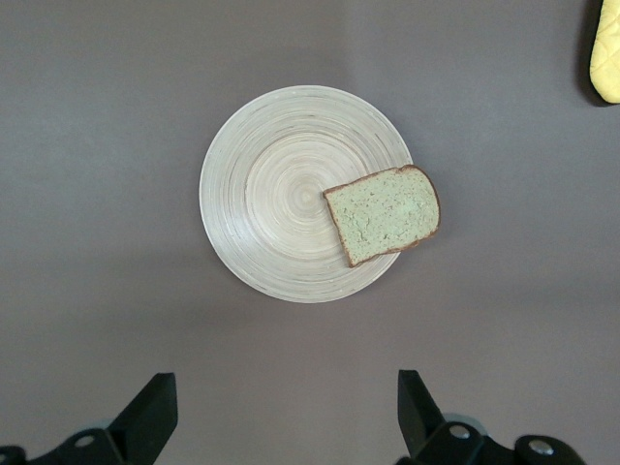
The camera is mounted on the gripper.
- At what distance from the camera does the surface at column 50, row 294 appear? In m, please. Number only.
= 0.584
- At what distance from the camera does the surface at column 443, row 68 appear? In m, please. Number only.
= 0.526
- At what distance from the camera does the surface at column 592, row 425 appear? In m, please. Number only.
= 0.601
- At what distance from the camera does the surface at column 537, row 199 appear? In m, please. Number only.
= 0.547
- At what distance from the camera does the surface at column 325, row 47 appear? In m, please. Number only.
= 0.527
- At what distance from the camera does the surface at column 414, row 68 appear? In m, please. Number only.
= 0.527
